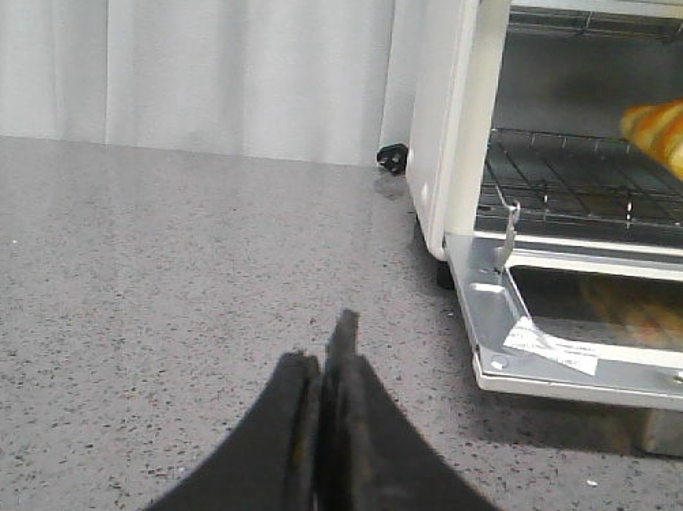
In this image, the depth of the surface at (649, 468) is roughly 27.8 cm.
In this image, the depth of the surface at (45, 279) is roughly 40.3 cm.
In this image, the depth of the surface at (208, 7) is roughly 70.7 cm.
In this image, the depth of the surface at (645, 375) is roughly 27.9 cm.
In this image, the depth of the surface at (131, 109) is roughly 74.7 cm.
